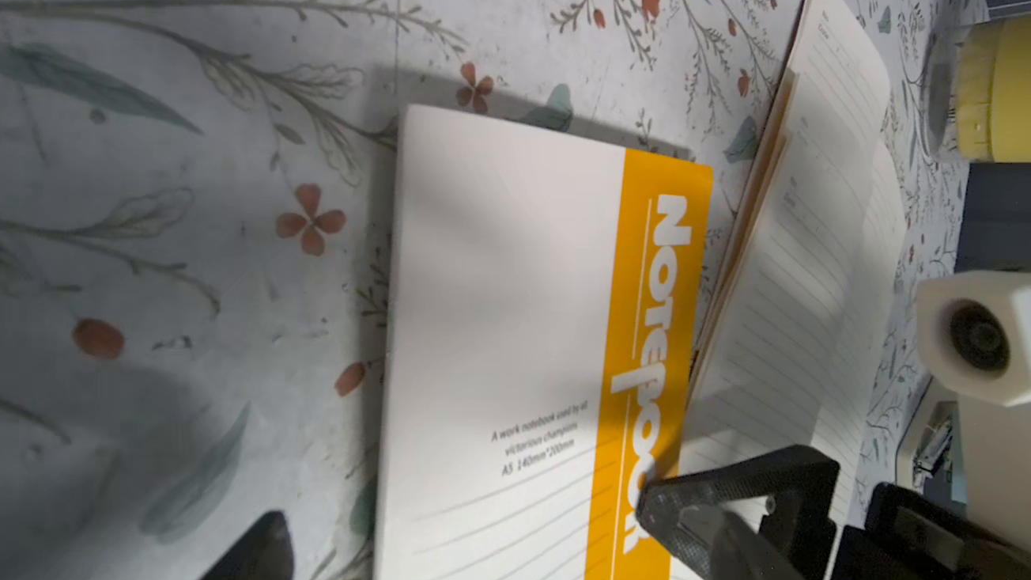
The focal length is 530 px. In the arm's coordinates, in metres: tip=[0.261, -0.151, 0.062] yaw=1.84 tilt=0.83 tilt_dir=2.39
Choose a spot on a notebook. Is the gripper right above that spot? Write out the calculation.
Notebook: at (549, 231)
Going straight down, the gripper lands at: (373, 454)
Gap right in the image ≈ 0.053 m
Gap up in the image ≈ 0.048 m
Image right, in the arm's axes = (cos(yaw), sin(yaw)) = (cos(1.84), sin(1.84)) = (-0.266, 0.964)
Image up, in the arm's axes = (-sin(yaw), cos(yaw)) = (-0.964, -0.266)
Move = gap right * image right + gap up * image up = 0.053 * (-0.266, 0.964) + 0.048 * (-0.964, -0.266) = (-0.060, 0.038) m
Goal = tip + move = (0.261, -0.151) + (-0.060, 0.038) = (0.201, -0.113) m
Length of the move = sqrt((-0.060)^2 + 0.038^2) = 0.071 m
Lined up (within 0.02 m)? 0.071 >= 0.02, so no
